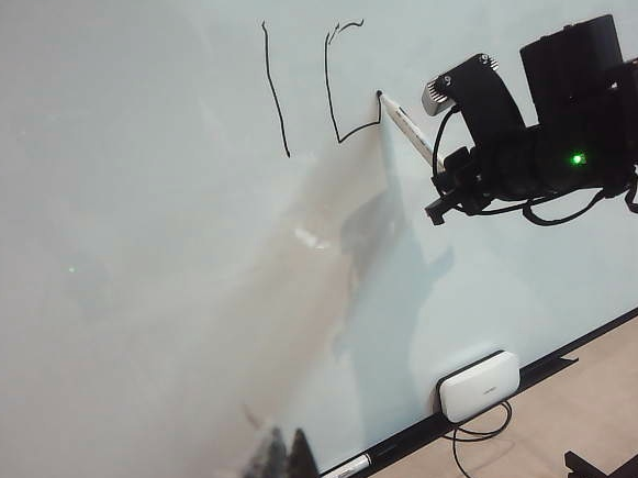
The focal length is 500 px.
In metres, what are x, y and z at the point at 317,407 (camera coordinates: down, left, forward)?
(0.204, 0.001, 0.603)

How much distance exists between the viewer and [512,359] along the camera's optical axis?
2.282ft

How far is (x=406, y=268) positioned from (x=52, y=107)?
0.410 m

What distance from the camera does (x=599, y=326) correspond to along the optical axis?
80.2 cm

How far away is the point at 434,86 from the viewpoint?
1.421ft

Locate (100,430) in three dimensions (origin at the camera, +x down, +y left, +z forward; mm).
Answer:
(190, 217, 501)

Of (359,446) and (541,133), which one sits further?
(359,446)

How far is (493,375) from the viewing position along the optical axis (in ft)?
2.230

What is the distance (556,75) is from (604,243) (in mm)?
520

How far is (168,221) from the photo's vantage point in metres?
0.488

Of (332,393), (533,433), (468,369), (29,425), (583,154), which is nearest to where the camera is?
(583,154)

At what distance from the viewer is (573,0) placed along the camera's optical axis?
640 millimetres

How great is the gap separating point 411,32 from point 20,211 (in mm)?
427

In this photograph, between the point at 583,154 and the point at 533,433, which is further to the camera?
the point at 533,433

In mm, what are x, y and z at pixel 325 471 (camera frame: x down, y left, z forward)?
(293, -8, 623)

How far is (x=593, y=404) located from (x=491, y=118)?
4.943ft

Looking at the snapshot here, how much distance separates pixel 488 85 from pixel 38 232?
40.9 centimetres

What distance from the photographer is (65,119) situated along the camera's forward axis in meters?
0.436

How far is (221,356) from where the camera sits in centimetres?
53.8

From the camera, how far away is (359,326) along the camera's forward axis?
1.987ft

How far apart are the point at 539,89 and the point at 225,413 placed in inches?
17.53

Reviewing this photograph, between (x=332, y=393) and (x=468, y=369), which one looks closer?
(x=332, y=393)

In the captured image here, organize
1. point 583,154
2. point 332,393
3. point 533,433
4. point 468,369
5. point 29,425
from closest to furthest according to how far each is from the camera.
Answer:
point 583,154, point 29,425, point 332,393, point 468,369, point 533,433
